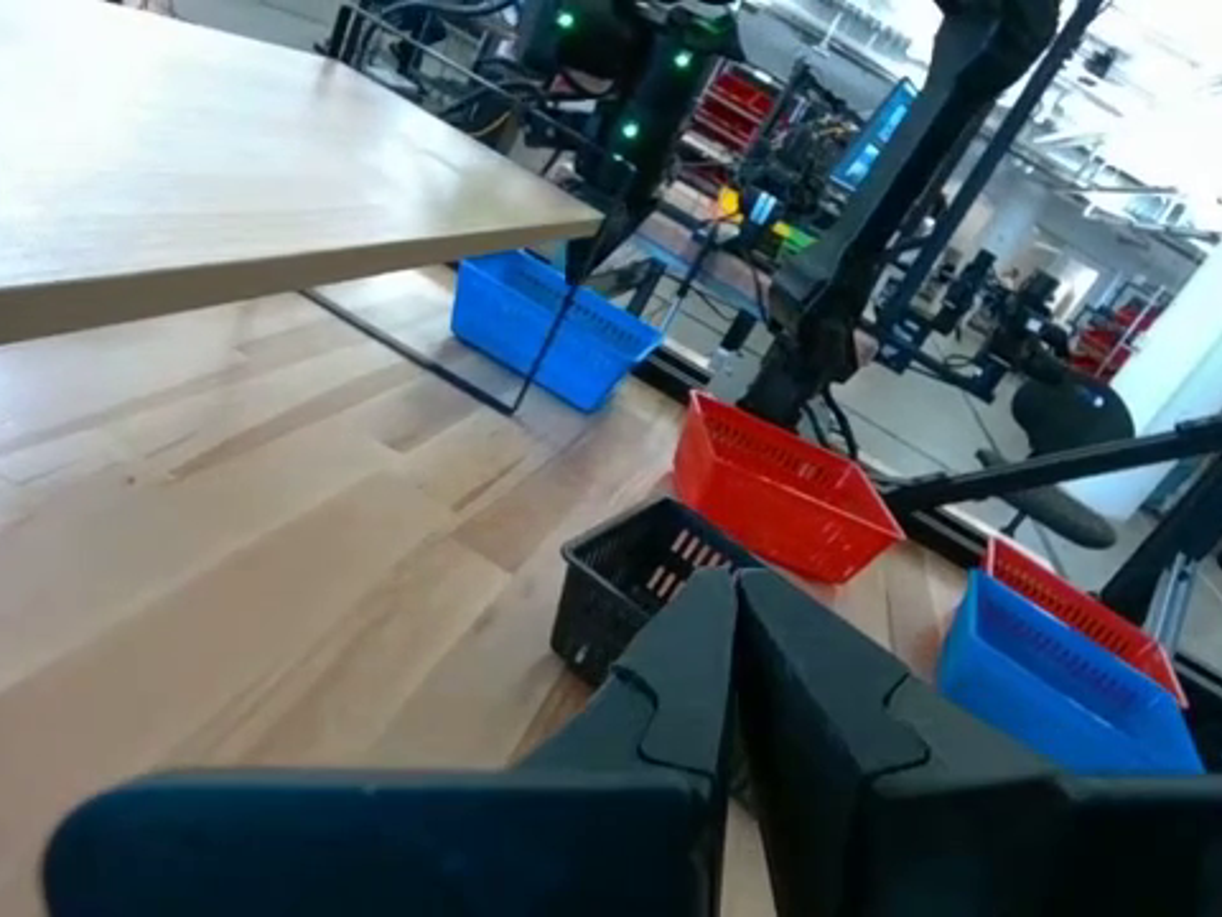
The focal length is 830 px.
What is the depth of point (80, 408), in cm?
35.4
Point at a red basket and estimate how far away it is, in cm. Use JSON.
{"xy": [772, 485], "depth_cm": 54.2}
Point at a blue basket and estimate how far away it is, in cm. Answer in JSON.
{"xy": [574, 373], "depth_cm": 61.6}
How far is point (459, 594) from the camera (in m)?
0.374
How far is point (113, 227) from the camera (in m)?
0.184
